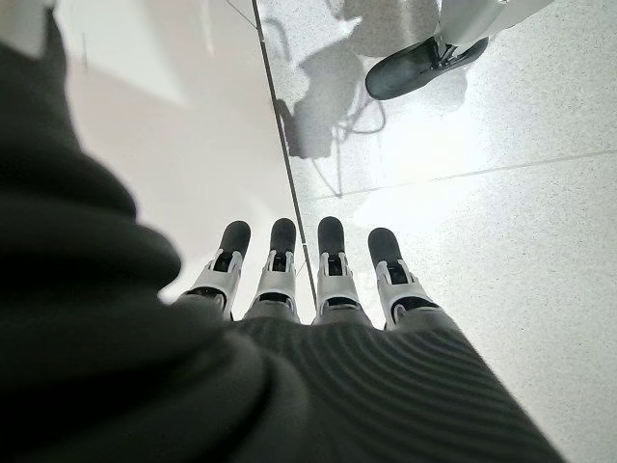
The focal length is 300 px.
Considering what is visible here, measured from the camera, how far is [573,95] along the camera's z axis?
47.3 cm

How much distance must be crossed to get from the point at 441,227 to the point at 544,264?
0.562ft

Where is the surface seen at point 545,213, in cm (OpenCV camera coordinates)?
(42.3, -0.1, 51.2)

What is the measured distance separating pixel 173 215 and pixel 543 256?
0.598 meters

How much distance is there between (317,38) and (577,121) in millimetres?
430

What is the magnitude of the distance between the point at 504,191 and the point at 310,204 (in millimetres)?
326

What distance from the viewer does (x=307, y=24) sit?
543 millimetres

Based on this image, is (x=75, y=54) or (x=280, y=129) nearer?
(x=75, y=54)

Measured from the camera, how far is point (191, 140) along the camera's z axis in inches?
10.82

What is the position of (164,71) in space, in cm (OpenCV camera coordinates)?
(-10.2, -11.8, 25.6)

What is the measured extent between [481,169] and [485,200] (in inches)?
2.10

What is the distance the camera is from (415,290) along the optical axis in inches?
3.80

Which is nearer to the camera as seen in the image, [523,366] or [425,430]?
[425,430]

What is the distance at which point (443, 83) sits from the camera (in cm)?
50.8

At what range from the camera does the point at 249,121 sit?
0.403 meters

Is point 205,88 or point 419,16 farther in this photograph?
point 419,16

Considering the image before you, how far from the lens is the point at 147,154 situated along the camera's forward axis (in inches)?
8.73

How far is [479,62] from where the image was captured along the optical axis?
492mm

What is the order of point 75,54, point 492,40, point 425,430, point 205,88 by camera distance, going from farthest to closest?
point 492,40
point 205,88
point 75,54
point 425,430

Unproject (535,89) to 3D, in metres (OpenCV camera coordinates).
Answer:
(0.382, -0.193, 0.482)

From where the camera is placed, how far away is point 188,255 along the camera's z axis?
0.243m

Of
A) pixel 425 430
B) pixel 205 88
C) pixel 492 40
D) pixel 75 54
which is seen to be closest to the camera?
pixel 425 430

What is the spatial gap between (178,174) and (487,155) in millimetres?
500
